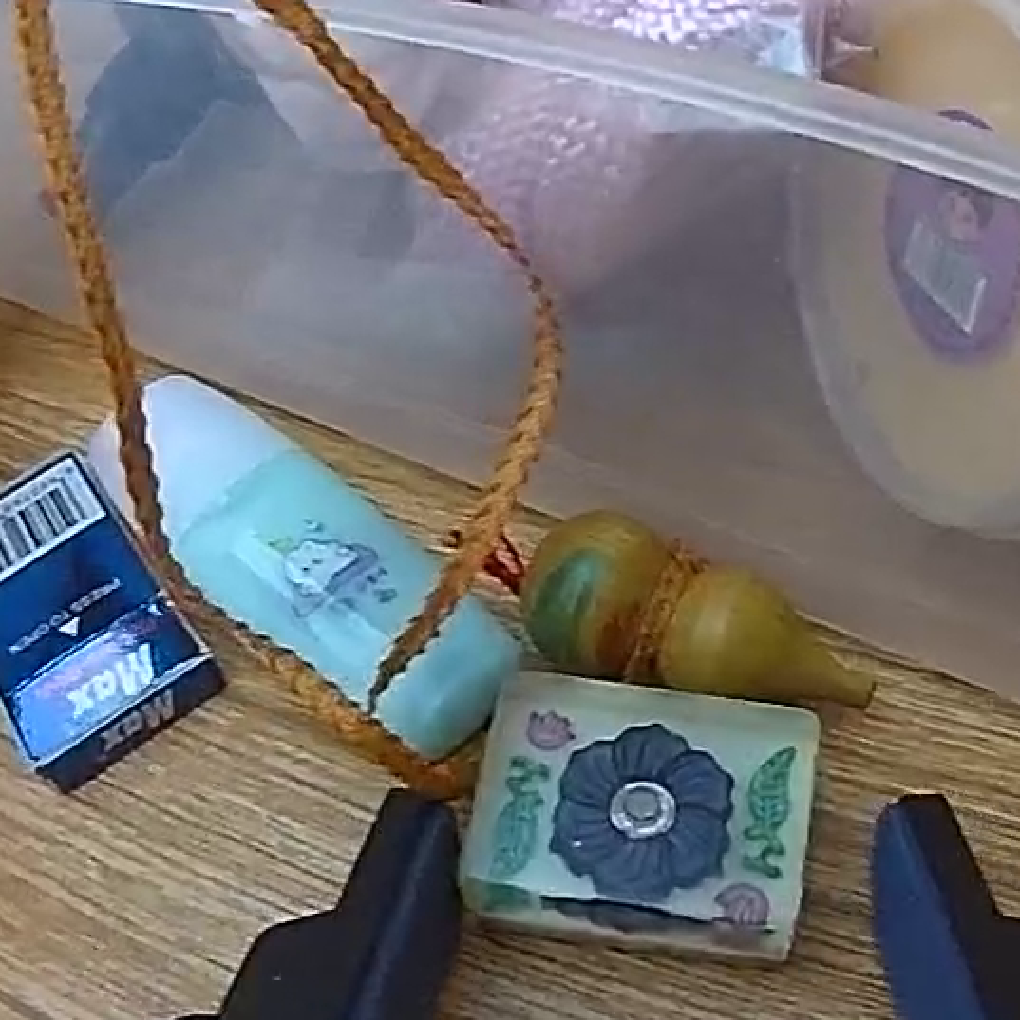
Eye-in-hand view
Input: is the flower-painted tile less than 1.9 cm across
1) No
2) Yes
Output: 1
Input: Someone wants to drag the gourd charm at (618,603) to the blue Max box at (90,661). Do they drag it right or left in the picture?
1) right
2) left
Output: 2
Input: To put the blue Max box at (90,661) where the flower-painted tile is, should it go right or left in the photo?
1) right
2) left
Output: 1
